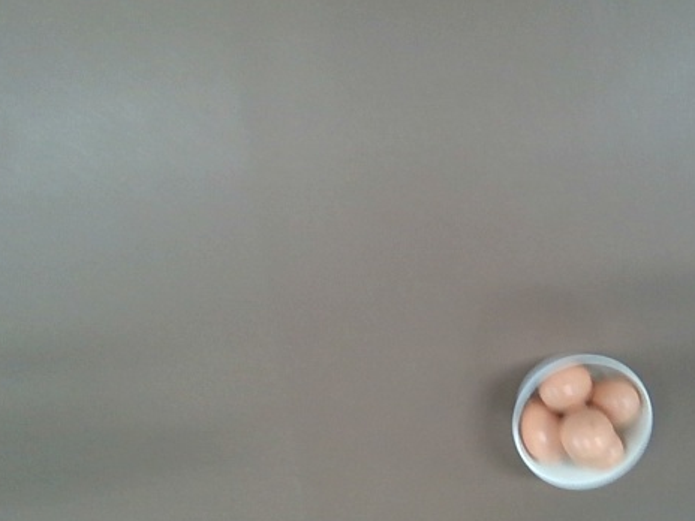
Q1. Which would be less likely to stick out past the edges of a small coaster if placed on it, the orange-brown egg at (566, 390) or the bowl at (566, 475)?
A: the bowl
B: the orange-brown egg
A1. B

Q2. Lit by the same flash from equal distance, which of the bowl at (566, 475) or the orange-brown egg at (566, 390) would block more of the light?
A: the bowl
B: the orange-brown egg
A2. A

